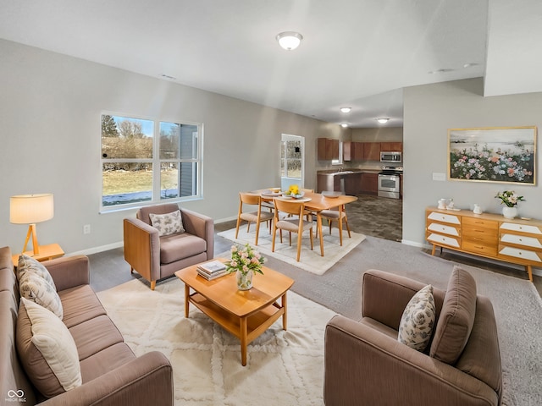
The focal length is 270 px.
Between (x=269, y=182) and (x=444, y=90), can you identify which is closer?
(x=444, y=90)

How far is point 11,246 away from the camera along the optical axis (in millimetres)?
3289

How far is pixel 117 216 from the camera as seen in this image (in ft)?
13.7

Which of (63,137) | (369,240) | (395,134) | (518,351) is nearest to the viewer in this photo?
(518,351)

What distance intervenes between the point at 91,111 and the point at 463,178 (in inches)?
213

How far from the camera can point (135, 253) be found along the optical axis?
3057mm

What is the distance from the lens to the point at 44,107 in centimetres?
338

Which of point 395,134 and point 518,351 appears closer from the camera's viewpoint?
point 518,351

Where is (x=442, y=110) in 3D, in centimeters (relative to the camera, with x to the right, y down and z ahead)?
(259, -140, 411)

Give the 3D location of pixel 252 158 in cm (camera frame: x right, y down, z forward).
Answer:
(-42, -102, 624)

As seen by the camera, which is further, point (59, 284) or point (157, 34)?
point (157, 34)

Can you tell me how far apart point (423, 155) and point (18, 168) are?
18.3 ft

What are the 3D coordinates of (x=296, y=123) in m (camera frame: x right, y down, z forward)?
(0.71, -2.21, 7.53)

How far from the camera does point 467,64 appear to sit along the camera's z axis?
11.1 feet

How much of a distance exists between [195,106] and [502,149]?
4843mm

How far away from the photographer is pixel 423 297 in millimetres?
1399

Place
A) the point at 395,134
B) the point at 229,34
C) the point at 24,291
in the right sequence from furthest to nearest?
the point at 395,134
the point at 229,34
the point at 24,291

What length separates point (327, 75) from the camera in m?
4.12

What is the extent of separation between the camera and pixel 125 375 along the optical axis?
110 cm

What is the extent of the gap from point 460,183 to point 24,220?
17.8ft

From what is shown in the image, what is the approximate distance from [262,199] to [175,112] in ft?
7.08

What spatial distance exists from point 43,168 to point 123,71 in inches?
69.2

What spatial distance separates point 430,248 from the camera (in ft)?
14.1
